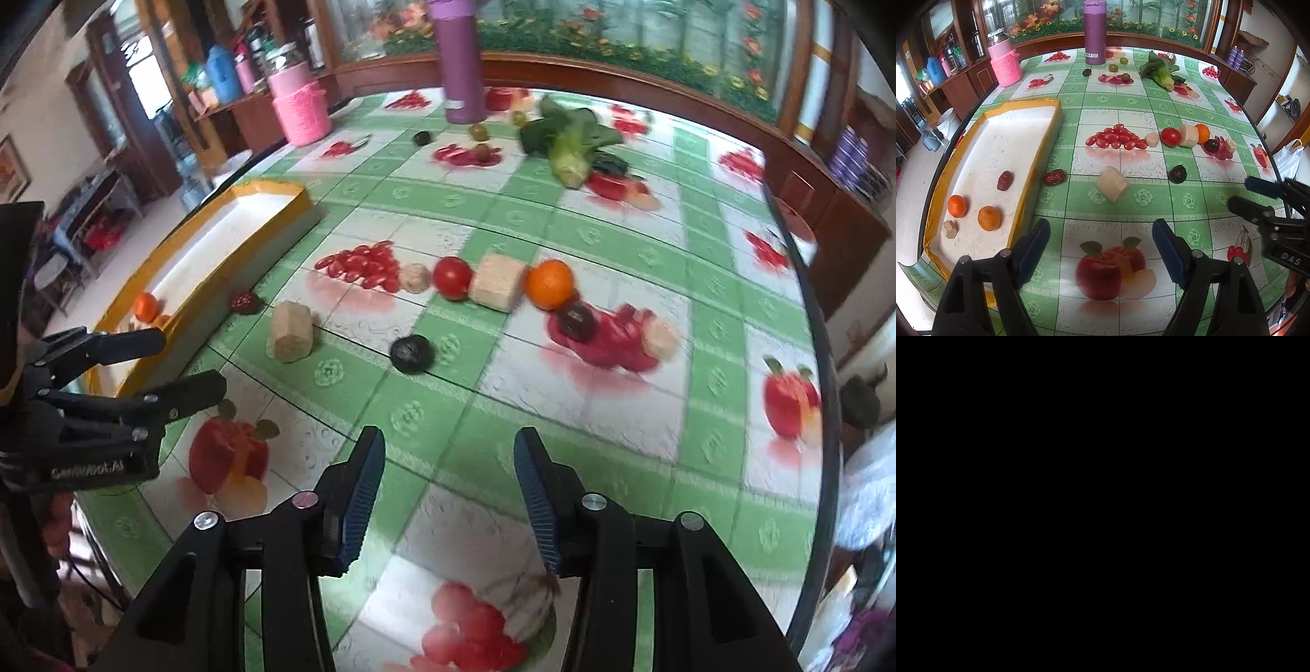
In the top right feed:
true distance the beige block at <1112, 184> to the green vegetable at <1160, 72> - 32.3 cm
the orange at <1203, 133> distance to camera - 21.9 cm
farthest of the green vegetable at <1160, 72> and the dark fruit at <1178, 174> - The green vegetable
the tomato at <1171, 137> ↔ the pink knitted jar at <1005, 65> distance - 43.8 cm
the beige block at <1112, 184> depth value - 17.4 cm
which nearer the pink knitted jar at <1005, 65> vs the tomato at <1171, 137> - The tomato
